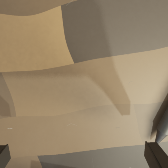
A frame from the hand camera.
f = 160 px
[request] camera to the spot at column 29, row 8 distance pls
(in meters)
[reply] Approximately 0.115 m
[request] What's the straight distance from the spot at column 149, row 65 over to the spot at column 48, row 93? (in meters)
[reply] Approximately 0.082 m
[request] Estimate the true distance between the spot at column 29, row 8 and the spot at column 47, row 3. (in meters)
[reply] Approximately 0.014 m
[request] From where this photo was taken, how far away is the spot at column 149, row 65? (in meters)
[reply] Approximately 0.122 m
